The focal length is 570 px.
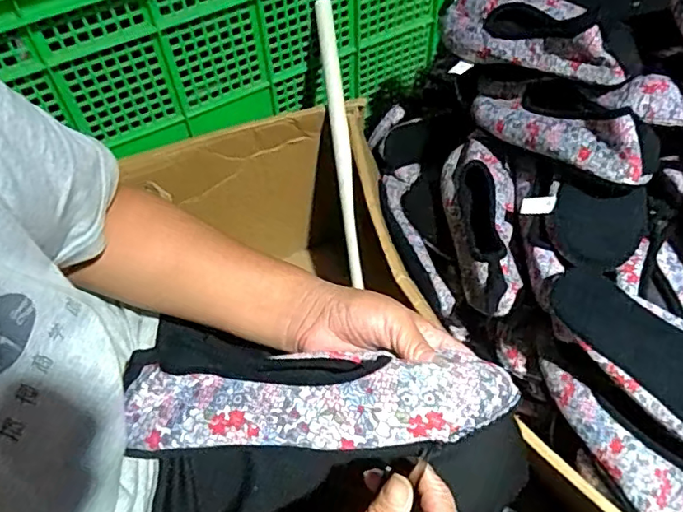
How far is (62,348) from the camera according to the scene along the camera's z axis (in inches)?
12.81

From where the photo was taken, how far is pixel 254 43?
80.9 centimetres

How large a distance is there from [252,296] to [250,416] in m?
0.110

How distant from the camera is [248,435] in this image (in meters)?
0.347

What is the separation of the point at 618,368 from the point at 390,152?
481 mm

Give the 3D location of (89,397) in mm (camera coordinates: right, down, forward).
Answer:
(-148, 84, 335)

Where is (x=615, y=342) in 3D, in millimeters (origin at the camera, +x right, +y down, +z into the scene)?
(255, 81, 532)

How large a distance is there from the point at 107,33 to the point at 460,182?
47.1 cm

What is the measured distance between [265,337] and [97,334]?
128 millimetres

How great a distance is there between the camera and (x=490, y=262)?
0.589m

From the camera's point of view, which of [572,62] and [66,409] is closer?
[66,409]

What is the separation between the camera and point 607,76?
1.916 ft

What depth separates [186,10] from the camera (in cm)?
72.7

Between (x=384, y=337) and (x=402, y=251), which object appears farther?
(x=402, y=251)

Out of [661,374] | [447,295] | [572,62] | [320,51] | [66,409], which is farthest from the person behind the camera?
[320,51]

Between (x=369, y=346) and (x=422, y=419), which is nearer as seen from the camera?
(x=422, y=419)

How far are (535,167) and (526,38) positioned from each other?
5.64 inches

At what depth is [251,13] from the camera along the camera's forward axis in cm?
77.4

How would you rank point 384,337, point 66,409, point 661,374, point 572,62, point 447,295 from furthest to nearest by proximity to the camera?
point 447,295, point 572,62, point 661,374, point 384,337, point 66,409

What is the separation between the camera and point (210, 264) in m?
0.444

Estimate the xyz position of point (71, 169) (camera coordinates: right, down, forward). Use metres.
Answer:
(-0.177, -0.057, 0.373)

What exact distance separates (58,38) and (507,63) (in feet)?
1.737

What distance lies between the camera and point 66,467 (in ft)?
1.056
